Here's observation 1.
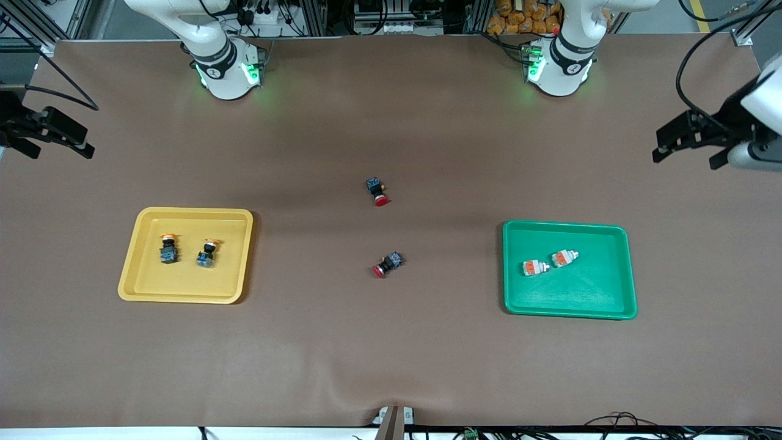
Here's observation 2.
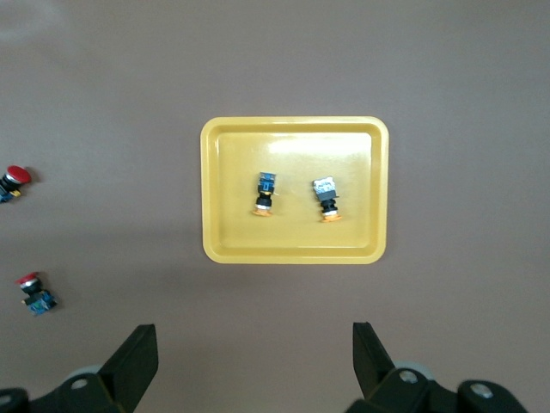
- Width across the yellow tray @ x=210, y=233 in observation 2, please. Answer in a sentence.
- The physical width of the yellow tray @ x=210, y=233 in observation 2 comes out to 33.3cm.
